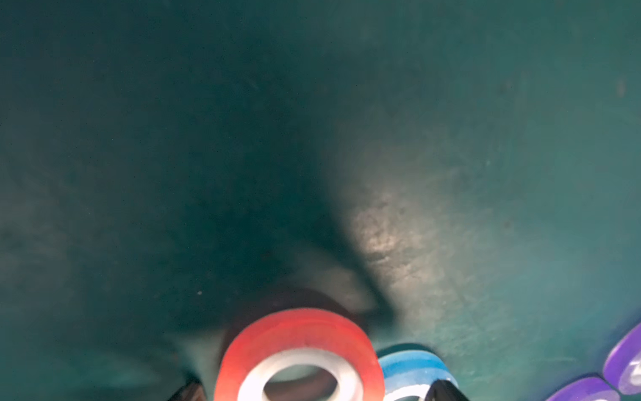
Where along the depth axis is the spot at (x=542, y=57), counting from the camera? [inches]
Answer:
2.9 in
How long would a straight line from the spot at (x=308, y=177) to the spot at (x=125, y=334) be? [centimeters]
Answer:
6.4 cm
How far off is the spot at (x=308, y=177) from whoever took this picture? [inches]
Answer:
2.8 in
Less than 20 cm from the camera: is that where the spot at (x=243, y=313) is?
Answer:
Yes
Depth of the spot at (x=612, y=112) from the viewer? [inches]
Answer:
3.4 in
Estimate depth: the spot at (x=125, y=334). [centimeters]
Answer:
7.6 cm
